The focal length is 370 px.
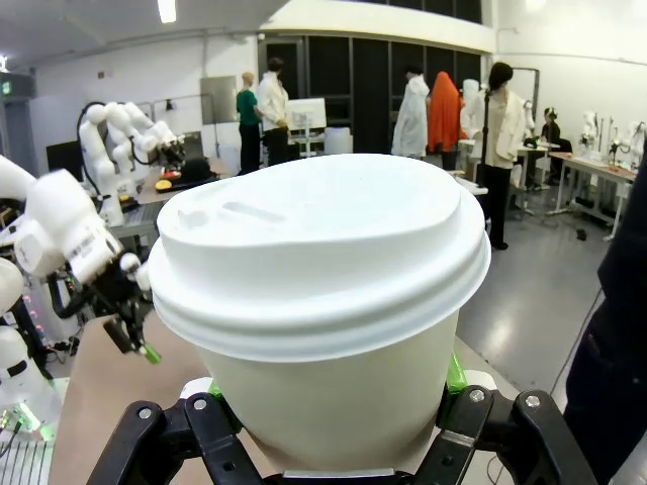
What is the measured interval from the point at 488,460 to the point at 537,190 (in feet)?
19.45

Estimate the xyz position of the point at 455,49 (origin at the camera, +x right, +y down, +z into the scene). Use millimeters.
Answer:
(2802, -4301, 6669)

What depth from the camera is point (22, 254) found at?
44.3 cm

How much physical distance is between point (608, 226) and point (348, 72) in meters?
5.15

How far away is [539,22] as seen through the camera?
5.28 metres

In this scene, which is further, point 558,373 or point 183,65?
point 183,65

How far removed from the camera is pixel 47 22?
2.67 m

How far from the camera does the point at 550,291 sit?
2574 mm

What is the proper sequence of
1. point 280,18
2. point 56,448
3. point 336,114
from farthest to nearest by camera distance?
point 336,114, point 280,18, point 56,448

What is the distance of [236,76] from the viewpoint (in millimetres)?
5725

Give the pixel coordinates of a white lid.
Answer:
[314, 244]

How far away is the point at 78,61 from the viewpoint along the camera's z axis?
179.42 inches

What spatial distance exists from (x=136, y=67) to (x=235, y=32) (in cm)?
178.3

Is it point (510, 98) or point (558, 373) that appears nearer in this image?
point (558, 373)

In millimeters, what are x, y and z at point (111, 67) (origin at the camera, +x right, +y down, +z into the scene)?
(-3517, -3057, 4862)

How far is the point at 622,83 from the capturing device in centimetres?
400.9

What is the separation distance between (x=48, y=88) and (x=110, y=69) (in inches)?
46.92

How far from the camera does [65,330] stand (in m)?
2.00
